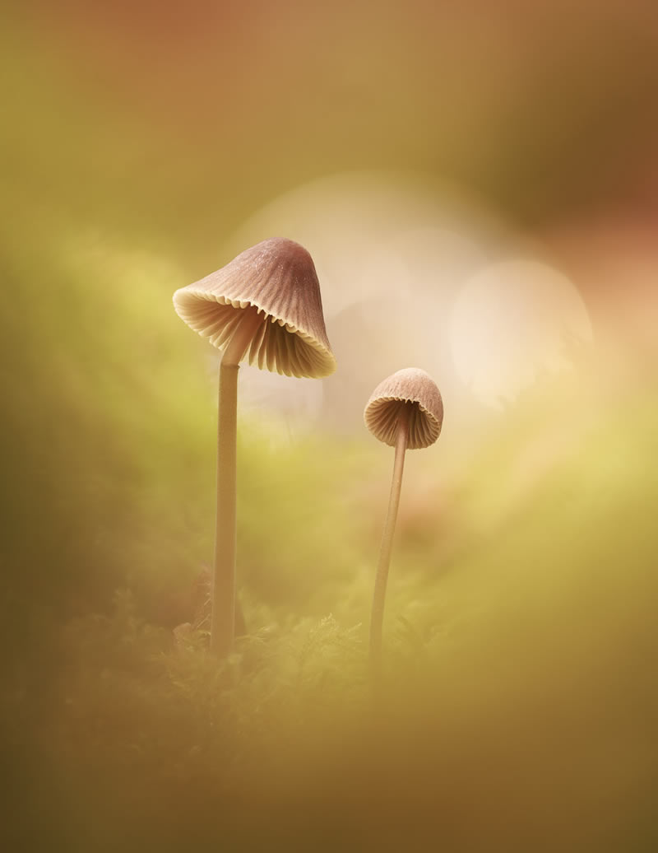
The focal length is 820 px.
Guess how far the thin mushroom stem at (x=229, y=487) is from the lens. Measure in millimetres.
74
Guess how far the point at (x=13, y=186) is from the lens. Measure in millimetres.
74
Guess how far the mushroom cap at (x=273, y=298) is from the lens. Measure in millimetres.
75
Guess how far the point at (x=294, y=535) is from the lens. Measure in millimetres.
89
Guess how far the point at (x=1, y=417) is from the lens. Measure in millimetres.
62
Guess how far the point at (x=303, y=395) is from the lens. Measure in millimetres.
112
